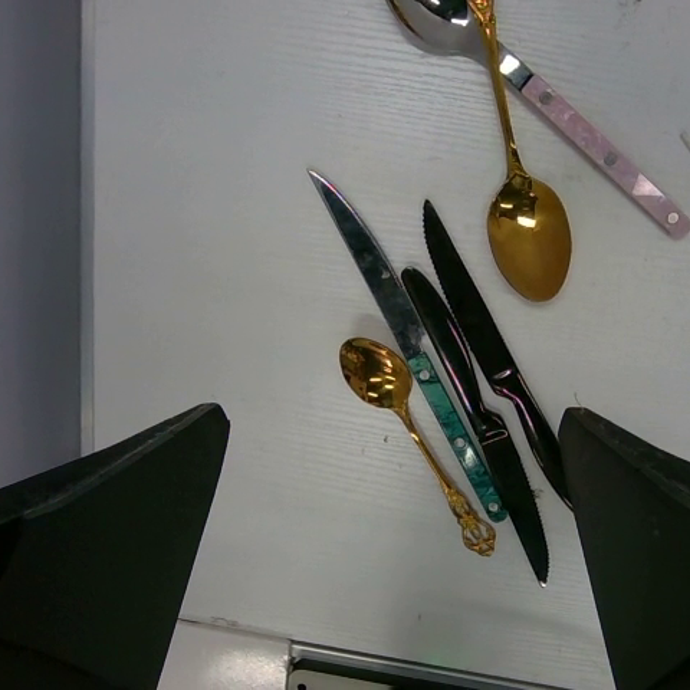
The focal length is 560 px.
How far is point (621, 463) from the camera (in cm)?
10.5
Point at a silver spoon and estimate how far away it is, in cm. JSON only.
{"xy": [443, 28], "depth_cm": 27.6}
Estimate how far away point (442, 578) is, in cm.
36.3
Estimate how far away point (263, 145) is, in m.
0.313
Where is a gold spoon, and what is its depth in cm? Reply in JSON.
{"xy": [377, 374], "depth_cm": 31.9}
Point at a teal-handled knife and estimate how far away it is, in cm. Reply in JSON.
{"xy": [383, 281], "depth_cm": 32.0}
